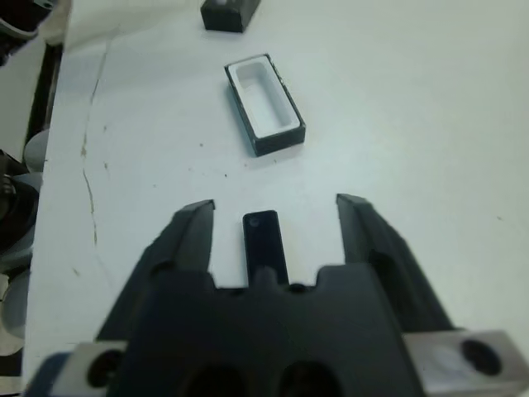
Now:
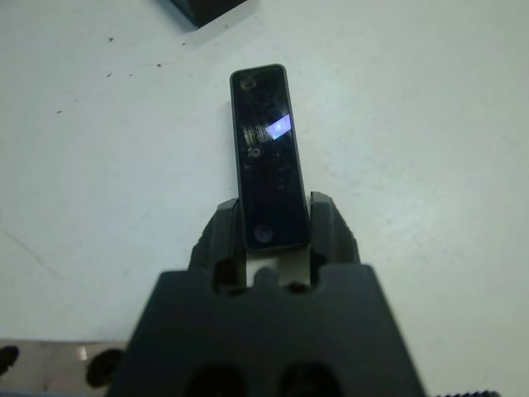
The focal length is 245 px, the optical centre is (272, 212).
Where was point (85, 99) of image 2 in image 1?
[175, 189]
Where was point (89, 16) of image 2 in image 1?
[192, 128]
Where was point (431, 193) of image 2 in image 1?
hidden
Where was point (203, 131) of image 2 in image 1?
[238, 234]
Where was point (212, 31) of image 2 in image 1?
[264, 167]
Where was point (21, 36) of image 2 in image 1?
[143, 123]
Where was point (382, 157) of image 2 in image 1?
hidden
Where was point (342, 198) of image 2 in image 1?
hidden
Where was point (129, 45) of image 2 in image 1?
[211, 160]
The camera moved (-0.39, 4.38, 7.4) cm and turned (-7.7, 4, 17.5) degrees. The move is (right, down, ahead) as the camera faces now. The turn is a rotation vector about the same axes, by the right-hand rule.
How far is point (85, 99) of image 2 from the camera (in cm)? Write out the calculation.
In image 1: (175, 189)
Lens distortion: small
Corrected for the turn = (175, 189) rotated by (7.7, -4, -17.5) degrees = (146, 189)
Shift in y = 189 - 99 = 90 px
Pixels from centre = 189 - 212 = -23 px
Depth = (focal length * move down - pixels from centre * move ahead) / shift = (245 * 4.38 - (-23) * 7.4) / 90 = (1073.1 - (-170.2)) / 90 = 1243.3 / 90 = 13.8 cm
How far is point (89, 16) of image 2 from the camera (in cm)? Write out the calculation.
In image 1: (192, 128)
Lens distortion: too large to triangulate
Depth: about 15.6 cm
